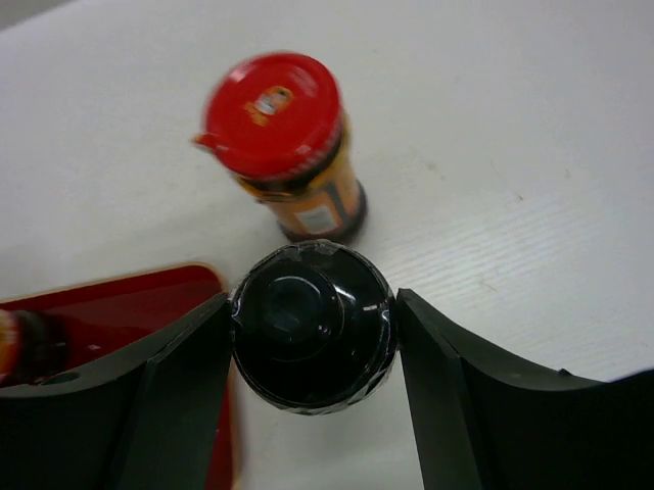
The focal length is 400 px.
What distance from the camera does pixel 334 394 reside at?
124 millimetres

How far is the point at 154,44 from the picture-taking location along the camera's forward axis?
39.8cm

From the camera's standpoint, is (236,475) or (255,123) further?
(236,475)

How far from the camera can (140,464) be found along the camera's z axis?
0.076 m

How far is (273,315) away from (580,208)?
0.249 metres

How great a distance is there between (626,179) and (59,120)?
490 millimetres

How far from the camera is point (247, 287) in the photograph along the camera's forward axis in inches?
5.06

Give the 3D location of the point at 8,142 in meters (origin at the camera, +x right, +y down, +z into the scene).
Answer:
(-0.318, -0.106, 0.394)

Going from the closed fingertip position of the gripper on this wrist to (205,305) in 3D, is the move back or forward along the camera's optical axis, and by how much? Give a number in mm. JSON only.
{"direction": "back", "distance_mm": 22}

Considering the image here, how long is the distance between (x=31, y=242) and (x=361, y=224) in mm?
293

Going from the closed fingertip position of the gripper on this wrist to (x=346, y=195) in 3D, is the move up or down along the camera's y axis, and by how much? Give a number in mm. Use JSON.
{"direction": "up", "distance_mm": 51}

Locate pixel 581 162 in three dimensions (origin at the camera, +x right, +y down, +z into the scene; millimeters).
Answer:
(181, -61, 284)

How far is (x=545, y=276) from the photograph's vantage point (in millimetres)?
265

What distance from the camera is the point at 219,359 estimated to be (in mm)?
126

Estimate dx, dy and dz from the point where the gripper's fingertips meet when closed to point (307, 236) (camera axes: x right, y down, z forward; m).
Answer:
(-0.009, -0.027, 0.114)

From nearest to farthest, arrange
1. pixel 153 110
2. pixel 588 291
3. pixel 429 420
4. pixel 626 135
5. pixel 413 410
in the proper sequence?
pixel 429 420, pixel 413 410, pixel 588 291, pixel 626 135, pixel 153 110

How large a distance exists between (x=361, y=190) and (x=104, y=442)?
23.5 centimetres

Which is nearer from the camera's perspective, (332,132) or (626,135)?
(332,132)

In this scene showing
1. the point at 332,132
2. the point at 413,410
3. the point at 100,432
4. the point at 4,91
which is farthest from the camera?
the point at 4,91

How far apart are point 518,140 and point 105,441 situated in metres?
0.313

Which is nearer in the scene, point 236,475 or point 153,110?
point 236,475

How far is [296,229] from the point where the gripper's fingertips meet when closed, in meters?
0.108

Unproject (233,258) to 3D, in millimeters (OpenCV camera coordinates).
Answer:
(-74, 8, 311)

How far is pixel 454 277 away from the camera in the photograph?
27.6 centimetres

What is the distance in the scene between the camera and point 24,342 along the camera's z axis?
275 millimetres

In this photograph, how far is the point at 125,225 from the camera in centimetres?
33.9
